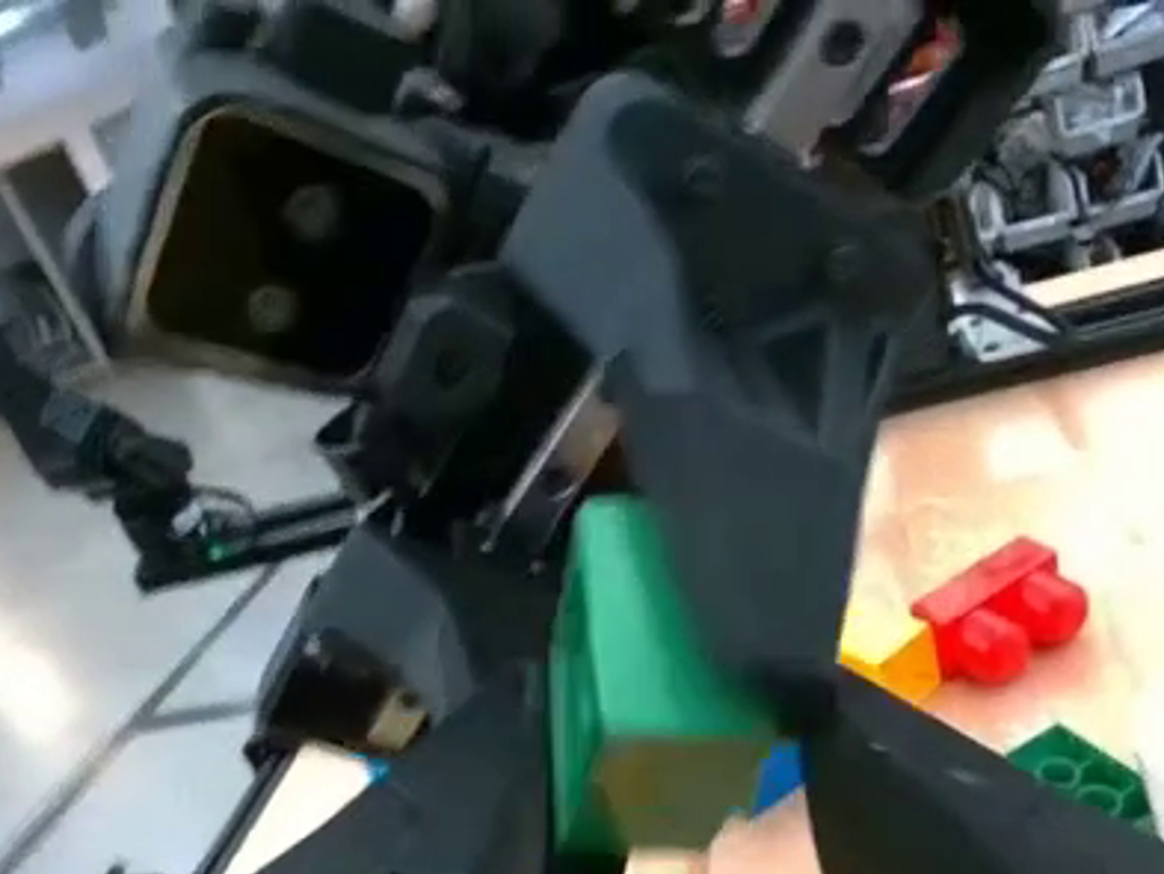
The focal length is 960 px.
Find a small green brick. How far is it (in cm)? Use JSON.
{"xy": [661, 730], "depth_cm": 9.2}
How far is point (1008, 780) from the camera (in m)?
0.075
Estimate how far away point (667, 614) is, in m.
0.101
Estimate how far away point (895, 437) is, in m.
0.608
